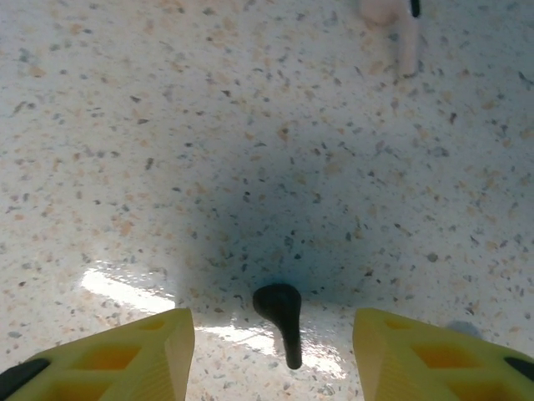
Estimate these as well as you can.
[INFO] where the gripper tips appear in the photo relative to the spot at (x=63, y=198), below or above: below
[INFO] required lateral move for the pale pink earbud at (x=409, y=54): right
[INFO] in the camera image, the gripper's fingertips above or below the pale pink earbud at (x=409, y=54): below
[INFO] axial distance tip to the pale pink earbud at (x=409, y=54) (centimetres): 4.4
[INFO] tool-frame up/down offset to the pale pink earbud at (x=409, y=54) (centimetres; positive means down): -6.9
